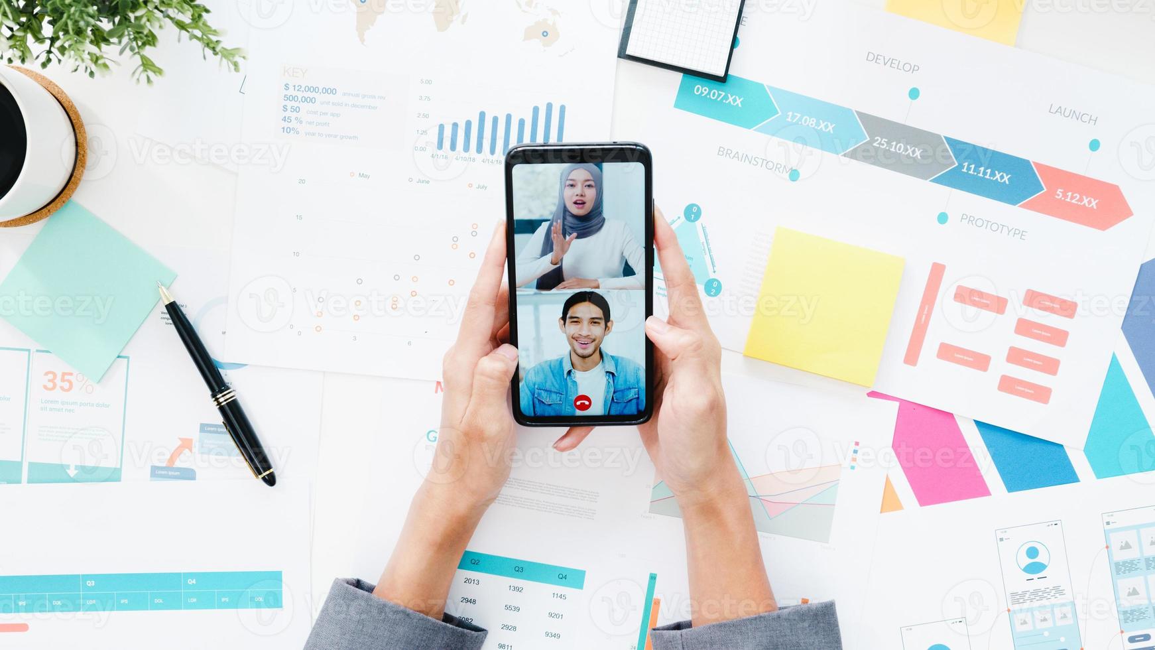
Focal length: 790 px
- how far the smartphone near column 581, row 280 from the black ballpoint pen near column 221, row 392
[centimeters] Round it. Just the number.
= 23
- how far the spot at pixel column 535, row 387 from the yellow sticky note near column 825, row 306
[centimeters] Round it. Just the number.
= 18
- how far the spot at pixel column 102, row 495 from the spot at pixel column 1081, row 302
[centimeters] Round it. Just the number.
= 60
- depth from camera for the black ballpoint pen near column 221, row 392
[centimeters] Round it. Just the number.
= 46
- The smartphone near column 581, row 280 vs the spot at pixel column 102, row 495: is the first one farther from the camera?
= no
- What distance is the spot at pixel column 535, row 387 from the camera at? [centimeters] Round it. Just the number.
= 43
